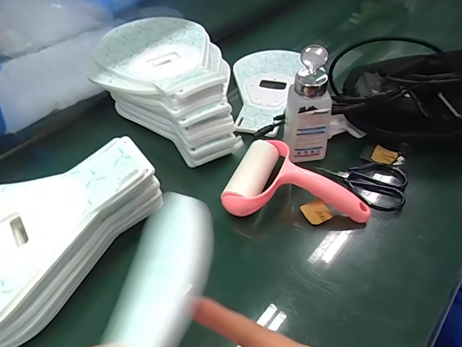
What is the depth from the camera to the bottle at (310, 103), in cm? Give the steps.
Edges: (315, 44), (303, 162)
Physical size across the line of sight ≈ 16.1 cm
Size in the image = √((315 - 303)² + (162 - 44)²) = 119 px
Focal length ≈ 340 px
Distance from the camera = focal length · physical size / size in the image = 340 · 16.1 / 119 = 46.0 cm
